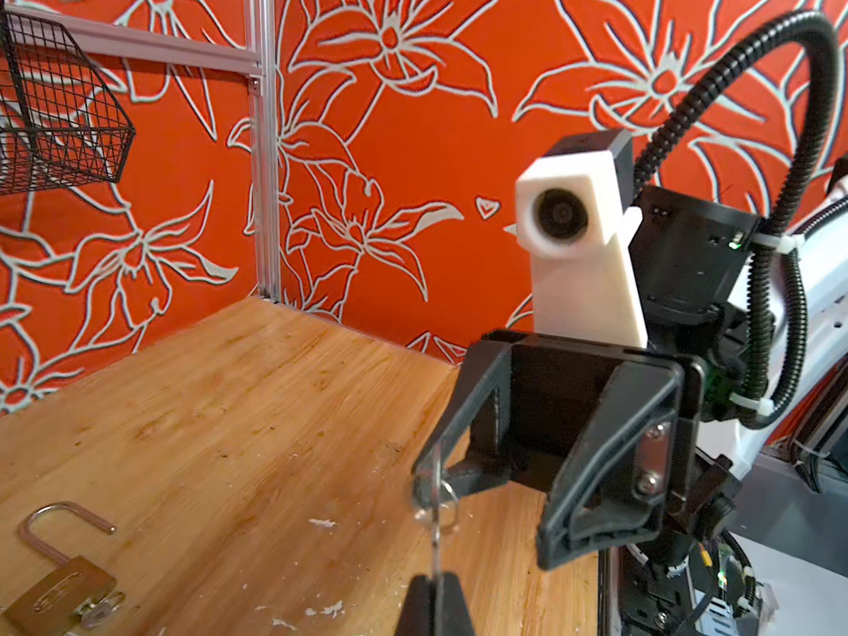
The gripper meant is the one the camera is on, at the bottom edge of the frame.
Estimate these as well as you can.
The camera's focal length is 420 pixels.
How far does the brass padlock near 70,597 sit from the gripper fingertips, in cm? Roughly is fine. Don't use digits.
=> forty-two centimetres
